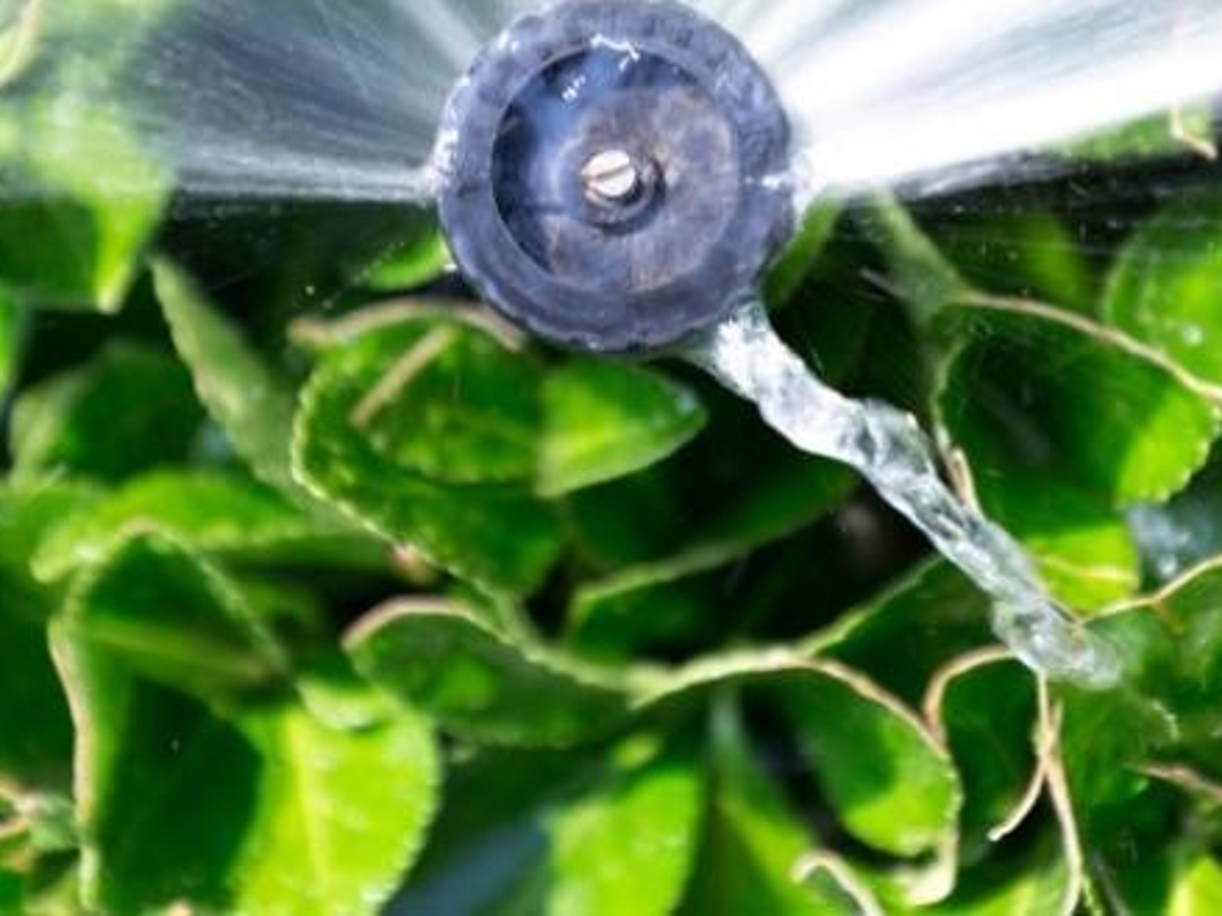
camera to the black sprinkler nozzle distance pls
Roughly 368 millimetres.

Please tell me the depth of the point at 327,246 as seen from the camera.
Roughly 401 millimetres.

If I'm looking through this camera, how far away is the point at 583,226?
Roughly 369 millimetres.

